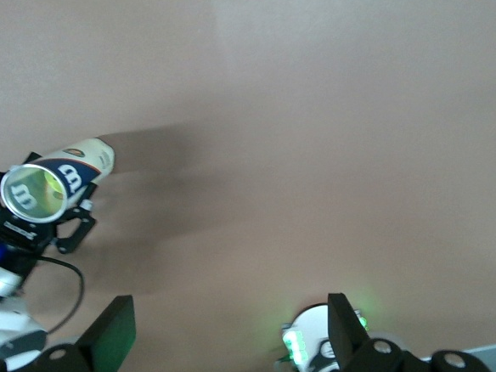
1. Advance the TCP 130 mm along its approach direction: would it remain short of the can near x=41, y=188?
Yes
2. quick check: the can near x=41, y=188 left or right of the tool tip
left
